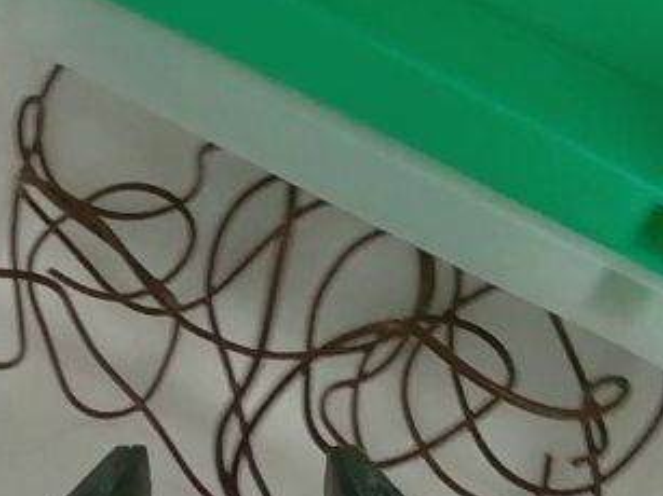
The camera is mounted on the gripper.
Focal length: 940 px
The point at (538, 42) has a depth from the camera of 178 mm.
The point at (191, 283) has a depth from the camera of 217 mm.
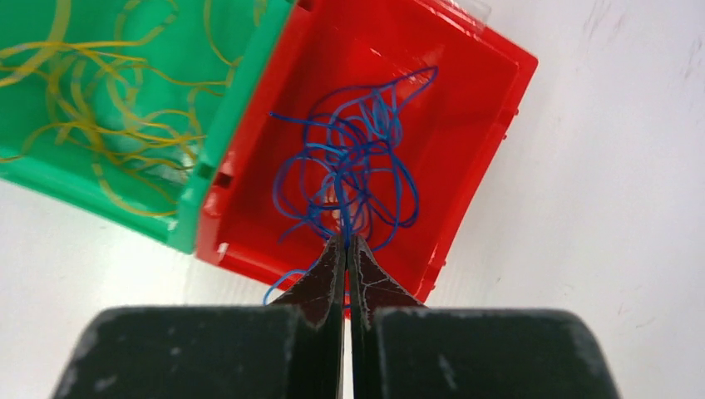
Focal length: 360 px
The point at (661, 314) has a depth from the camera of 305 mm.
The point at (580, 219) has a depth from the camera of 282 mm.
